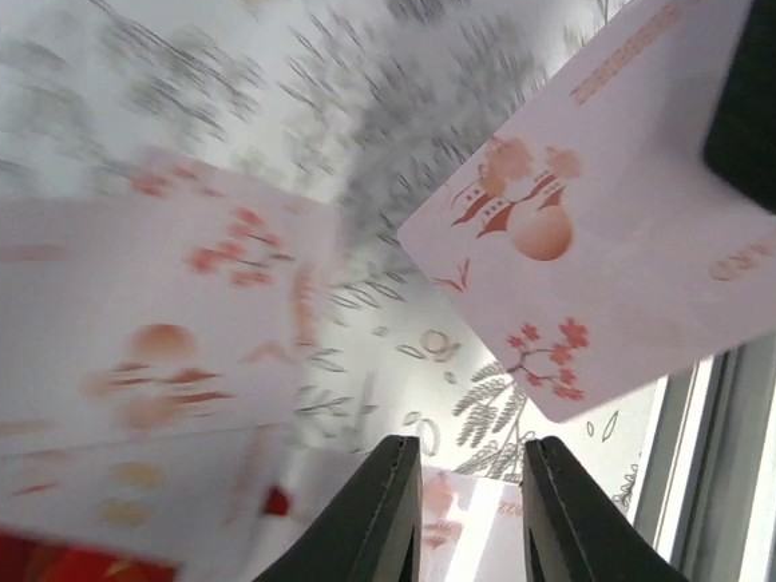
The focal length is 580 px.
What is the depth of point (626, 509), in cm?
15.5
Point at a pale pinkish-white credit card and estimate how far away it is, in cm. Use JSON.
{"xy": [613, 268], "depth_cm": 9.7}
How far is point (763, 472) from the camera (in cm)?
16.5
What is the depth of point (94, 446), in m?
0.122
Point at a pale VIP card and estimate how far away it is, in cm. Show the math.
Pixel: (105, 320)
Opposite edges: (100, 202), (125, 439)
Size in pixels = sqrt((125 - 100)**2 + (439 - 202)**2) = 238 px
Real size ~ 5.3 cm
Distance from the camera = focal length * real size / size in pixels = 580 * 5.3 / 238 = 12.9 cm
